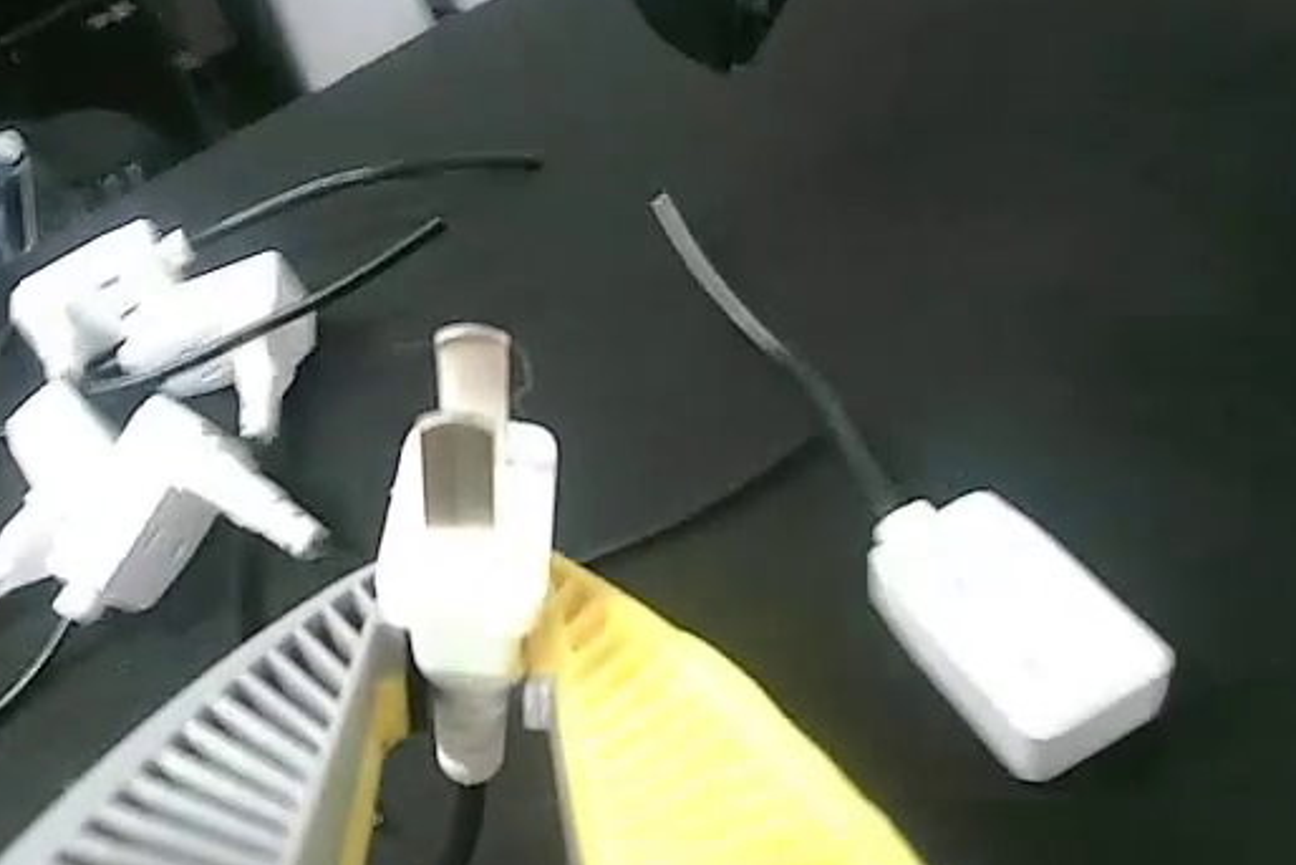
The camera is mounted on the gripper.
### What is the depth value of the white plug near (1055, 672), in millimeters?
It's about 201 millimeters away.

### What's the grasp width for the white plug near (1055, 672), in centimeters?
I'd estimate 3.4 centimeters.

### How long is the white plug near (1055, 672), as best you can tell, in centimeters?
I'd guess 5.6 centimeters.

